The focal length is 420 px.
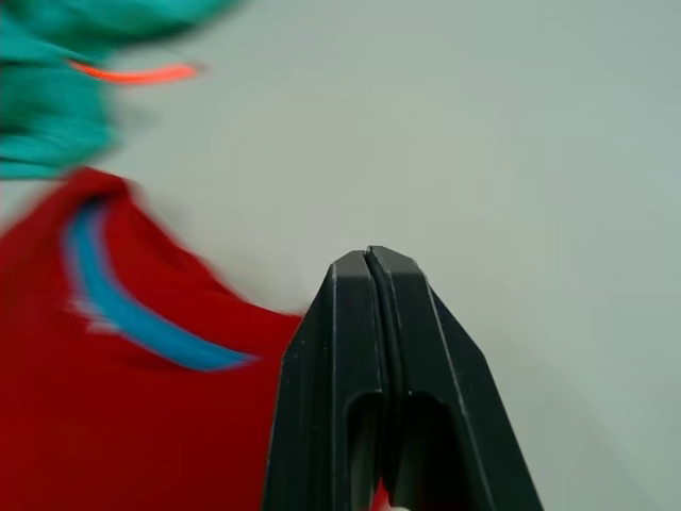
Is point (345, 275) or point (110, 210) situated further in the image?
point (110, 210)

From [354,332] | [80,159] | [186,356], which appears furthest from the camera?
[80,159]

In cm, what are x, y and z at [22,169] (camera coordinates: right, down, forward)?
(-16.9, -4.4, 21.8)

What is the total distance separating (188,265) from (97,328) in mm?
38

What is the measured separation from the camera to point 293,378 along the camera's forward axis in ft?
0.202

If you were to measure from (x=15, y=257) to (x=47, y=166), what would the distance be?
0.076m

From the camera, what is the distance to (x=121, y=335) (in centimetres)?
14.4

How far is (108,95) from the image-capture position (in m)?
0.261

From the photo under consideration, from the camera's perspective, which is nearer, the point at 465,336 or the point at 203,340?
the point at 465,336

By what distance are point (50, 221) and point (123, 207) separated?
3.1cm

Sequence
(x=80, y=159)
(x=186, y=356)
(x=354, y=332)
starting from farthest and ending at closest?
(x=80, y=159) → (x=186, y=356) → (x=354, y=332)

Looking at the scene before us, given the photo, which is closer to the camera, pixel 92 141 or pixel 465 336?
pixel 465 336

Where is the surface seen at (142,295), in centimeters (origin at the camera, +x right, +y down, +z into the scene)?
(-7.3, 1.6, 15.1)

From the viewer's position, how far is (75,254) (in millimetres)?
164

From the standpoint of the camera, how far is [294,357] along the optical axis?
0.065 meters

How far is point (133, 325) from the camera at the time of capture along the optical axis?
0.475 feet

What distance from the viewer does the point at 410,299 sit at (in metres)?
0.067

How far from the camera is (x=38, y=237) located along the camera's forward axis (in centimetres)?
17.0

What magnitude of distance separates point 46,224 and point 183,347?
0.092m

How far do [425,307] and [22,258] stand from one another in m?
0.172

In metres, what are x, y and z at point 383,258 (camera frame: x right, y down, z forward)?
(0.008, 0.001, 0.081)

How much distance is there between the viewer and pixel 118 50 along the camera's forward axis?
317mm

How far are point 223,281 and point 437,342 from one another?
10.0 centimetres
